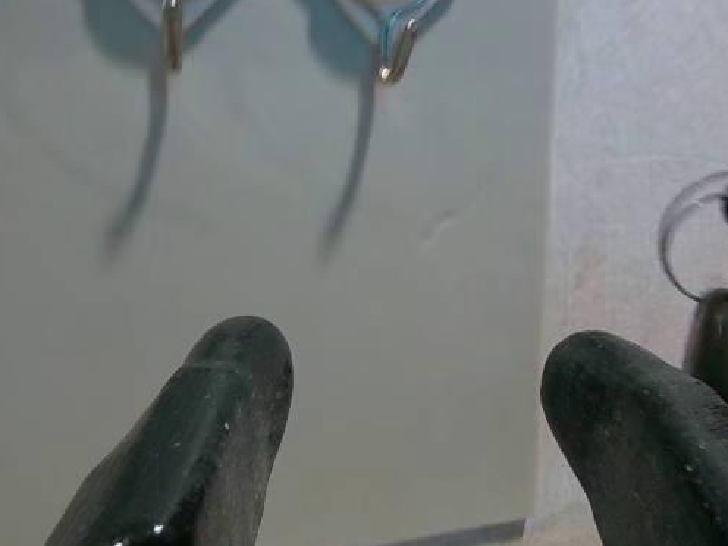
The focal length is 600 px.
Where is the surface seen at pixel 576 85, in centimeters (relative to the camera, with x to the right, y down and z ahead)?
(7.8, -6.9, 22.2)

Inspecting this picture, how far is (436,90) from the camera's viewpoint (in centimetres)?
20.4

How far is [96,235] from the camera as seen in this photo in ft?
0.59

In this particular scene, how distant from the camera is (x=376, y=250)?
206 mm

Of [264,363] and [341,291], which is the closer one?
[264,363]

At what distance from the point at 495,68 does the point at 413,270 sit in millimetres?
76

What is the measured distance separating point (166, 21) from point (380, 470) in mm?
167

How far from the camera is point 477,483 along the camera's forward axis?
236 mm

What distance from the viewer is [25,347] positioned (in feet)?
0.59

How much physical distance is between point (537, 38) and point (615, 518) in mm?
181

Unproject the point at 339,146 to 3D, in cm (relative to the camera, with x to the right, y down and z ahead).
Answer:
(-0.8, -4.1, 19.7)

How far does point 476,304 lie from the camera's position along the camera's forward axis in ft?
0.73

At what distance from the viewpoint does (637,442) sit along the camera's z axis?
0.07 metres

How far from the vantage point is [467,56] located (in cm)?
20.6

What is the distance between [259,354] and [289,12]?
0.13 metres

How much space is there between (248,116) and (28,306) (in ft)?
0.29

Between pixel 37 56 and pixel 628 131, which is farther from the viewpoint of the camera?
pixel 628 131

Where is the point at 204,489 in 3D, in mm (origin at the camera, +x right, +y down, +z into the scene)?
(-16, 22, 61)

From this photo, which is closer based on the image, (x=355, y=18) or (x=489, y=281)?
(x=355, y=18)

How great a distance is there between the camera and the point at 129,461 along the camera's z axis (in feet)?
0.21

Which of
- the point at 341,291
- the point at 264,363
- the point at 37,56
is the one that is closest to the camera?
the point at 264,363

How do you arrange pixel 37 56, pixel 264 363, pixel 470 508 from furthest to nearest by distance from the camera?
pixel 470 508 > pixel 37 56 > pixel 264 363

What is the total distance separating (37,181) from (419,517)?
17.8 centimetres
